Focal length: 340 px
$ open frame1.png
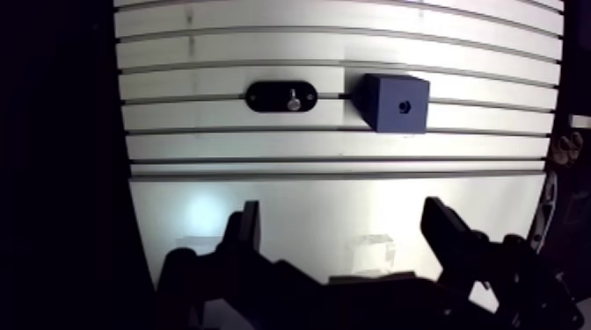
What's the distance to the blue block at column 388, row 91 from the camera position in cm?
42.1cm or so.
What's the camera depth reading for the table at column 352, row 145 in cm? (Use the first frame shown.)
52.1cm from the camera.
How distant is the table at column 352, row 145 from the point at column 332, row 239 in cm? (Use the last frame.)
The distance is about 16.8cm.
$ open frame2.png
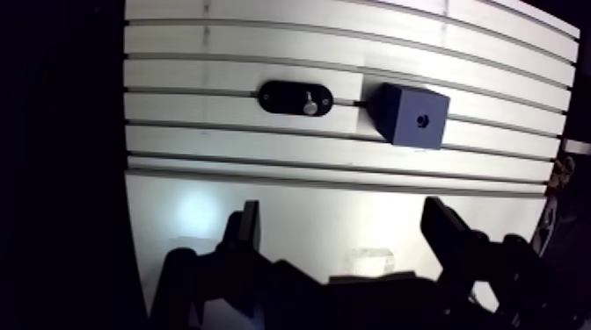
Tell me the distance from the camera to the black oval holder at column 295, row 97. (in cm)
45.6cm.
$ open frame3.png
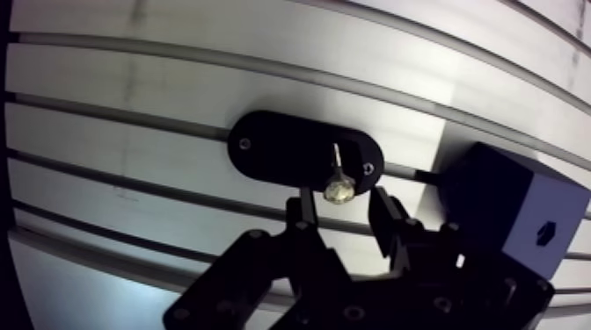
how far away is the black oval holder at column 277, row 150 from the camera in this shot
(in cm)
21.3cm or so.
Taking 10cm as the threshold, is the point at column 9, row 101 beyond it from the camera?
yes
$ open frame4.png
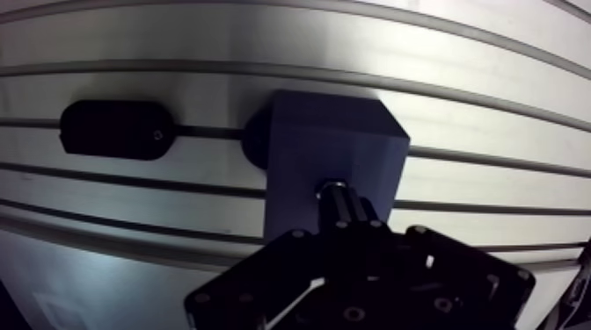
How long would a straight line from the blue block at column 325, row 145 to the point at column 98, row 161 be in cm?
I'd say 20.1cm.
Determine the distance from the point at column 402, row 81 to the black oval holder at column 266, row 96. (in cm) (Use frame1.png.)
My estimate is 19.1cm.
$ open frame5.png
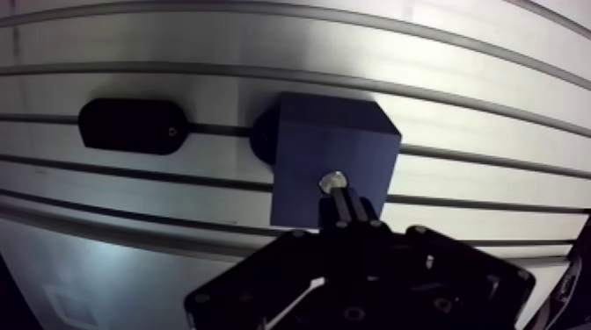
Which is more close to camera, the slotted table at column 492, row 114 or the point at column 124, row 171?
the slotted table at column 492, row 114
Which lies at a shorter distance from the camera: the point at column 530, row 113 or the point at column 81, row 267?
Going with the point at column 530, row 113.
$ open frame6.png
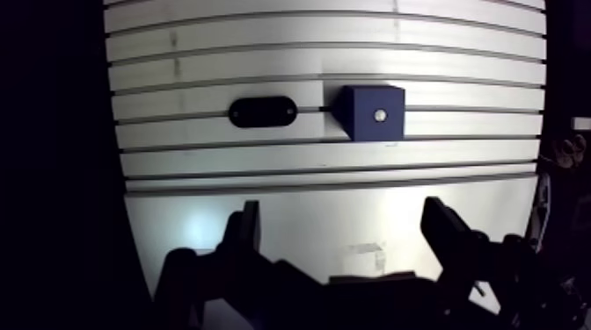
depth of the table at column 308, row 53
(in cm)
Roughly 48.7cm from the viewpoint.
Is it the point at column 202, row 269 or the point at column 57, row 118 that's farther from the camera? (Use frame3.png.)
The more distant is the point at column 202, row 269.
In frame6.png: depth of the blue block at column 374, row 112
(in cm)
Approximately 44.6cm.
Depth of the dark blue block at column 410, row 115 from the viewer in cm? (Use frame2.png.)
It's roughly 41.1cm from the lens.
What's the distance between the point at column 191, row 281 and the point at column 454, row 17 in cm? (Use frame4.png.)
approx 32.0cm
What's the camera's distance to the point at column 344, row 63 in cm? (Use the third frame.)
20.6cm, roughly.
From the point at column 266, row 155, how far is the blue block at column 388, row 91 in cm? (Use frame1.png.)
It comes to 21.0cm.
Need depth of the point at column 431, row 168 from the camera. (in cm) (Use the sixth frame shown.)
54.8cm, roughly.
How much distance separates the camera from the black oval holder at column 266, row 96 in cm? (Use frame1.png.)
The black oval holder at column 266, row 96 sits about 47.8cm away.
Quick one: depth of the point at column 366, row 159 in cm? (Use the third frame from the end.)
It's about 17.7cm away.
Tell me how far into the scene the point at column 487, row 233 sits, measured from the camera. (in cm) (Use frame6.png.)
It's about 57.7cm away.
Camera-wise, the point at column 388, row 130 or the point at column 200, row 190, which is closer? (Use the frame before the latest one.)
That's the point at column 388, row 130.
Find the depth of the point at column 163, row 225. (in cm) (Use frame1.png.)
54.9cm, roughly.
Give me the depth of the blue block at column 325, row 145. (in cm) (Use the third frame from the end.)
I'd say 17.3cm.
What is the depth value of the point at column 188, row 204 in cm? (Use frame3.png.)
I'd estimate 23.9cm.
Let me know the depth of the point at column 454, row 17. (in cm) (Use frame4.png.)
Estimated at 19.9cm.
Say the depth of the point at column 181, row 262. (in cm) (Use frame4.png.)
Maybe 30.0cm.
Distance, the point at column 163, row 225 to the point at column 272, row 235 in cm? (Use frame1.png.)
roughly 18.9cm
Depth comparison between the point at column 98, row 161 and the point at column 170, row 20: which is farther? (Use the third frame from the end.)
The point at column 98, row 161 is further away.
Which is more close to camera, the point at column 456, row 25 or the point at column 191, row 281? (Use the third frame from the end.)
The nearer one is the point at column 456, row 25.
